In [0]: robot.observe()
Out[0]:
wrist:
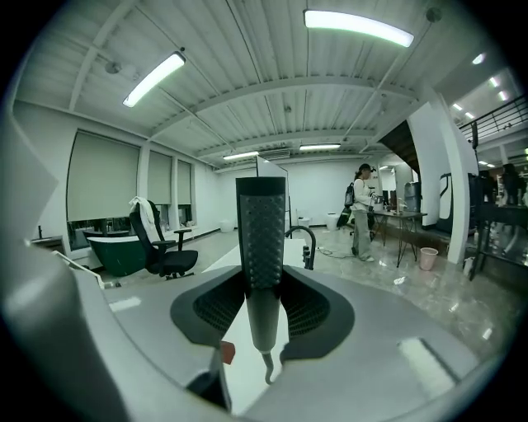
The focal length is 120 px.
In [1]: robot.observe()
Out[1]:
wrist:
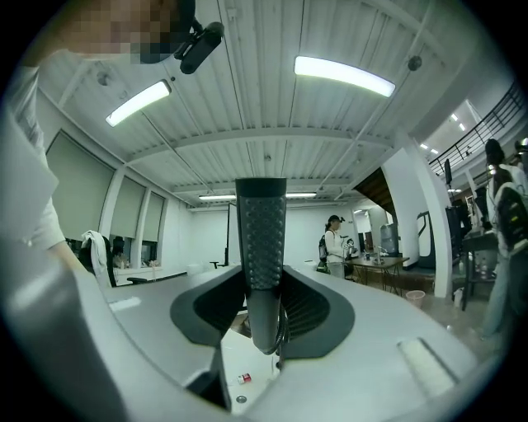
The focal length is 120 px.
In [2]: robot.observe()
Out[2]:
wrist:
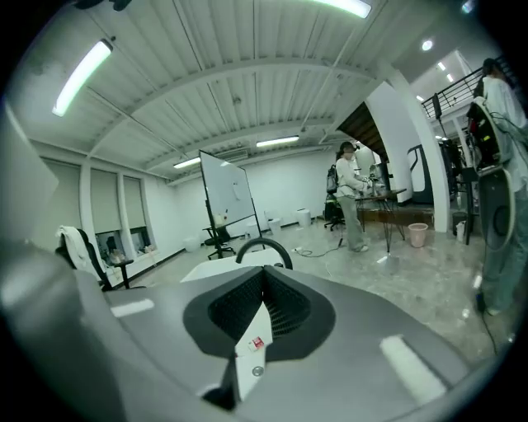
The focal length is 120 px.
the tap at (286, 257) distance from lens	39 cm.
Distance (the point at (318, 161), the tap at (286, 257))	480 cm.
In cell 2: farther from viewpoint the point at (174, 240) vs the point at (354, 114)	The point at (174, 240).
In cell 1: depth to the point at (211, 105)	138 cm.
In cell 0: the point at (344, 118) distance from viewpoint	229 cm.
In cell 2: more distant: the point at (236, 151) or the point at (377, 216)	The point at (236, 151).
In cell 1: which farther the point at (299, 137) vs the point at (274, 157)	The point at (274, 157).
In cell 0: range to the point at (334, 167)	421 cm.
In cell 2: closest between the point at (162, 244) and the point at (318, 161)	The point at (162, 244).
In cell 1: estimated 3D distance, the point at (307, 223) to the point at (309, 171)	213 cm.
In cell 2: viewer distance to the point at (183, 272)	219 cm.
